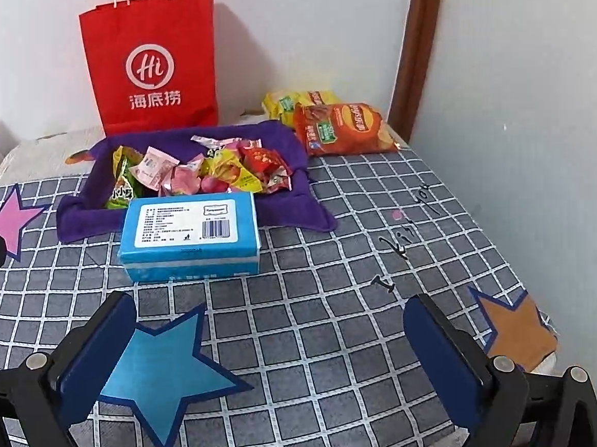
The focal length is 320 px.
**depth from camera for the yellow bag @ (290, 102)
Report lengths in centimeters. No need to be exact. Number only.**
60

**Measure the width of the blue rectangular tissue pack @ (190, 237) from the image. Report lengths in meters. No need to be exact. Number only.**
0.10

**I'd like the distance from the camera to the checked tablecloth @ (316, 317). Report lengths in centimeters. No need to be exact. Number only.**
32

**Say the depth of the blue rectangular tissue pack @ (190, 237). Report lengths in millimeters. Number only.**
329

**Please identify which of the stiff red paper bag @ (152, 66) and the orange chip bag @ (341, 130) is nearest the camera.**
stiff red paper bag

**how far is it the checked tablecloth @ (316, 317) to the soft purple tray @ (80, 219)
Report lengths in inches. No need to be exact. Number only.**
13

